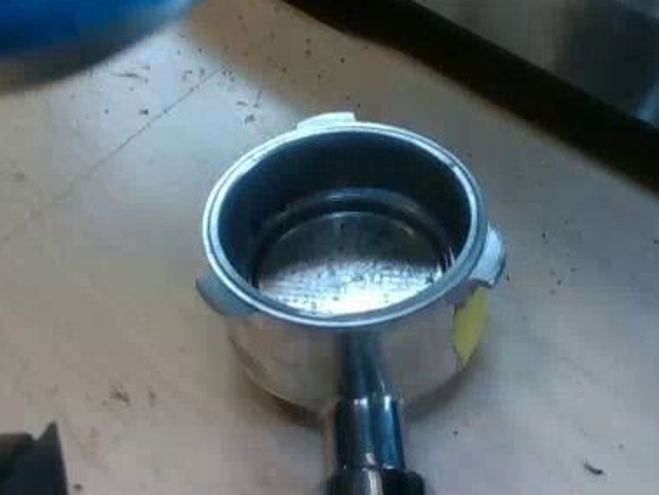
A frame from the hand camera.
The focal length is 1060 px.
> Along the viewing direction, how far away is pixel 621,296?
approximately 26.1 centimetres
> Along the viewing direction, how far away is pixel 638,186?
approximately 28.5 centimetres
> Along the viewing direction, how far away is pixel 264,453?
approximately 23.3 centimetres
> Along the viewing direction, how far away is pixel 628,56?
approximately 26.0 centimetres
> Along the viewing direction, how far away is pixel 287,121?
approximately 29.9 centimetres
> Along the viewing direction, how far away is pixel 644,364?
approximately 24.9 centimetres
